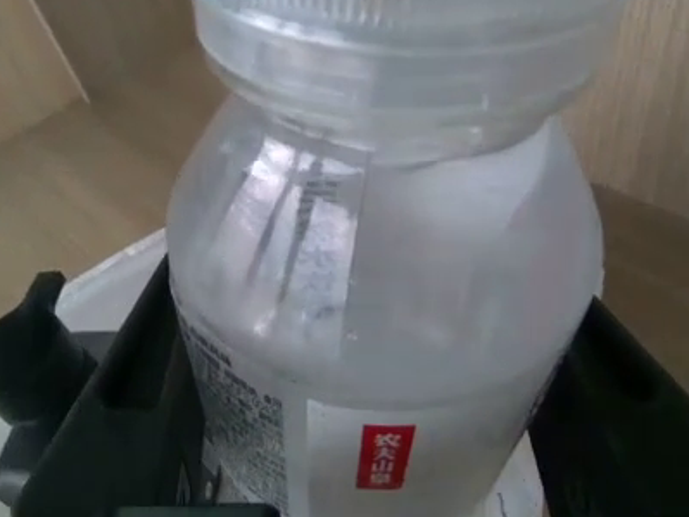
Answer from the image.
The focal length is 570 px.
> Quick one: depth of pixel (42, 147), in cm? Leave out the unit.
51.3
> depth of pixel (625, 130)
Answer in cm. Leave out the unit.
32.9
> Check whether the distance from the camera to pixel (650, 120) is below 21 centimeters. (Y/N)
N
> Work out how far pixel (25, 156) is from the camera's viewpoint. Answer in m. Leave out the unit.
0.508
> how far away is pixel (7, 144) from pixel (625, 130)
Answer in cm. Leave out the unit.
52.5
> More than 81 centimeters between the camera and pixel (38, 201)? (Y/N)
N
